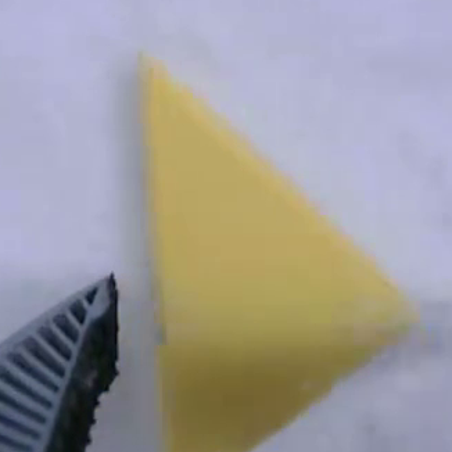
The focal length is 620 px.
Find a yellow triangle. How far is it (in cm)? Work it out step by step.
Position in the image: (275, 307)
Endpoints: (157, 282), (376, 268)
Apparent size = sqrt((376 - 157)**2 + (282 - 268)**2) = 219 px
Physical size ~ 4.3 cm
Depth = focal length * physical size / apparent size = 620 * 4.3 / 219 = 12.2 cm
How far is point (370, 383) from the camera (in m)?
0.134
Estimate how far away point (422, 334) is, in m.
0.129
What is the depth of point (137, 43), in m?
0.111
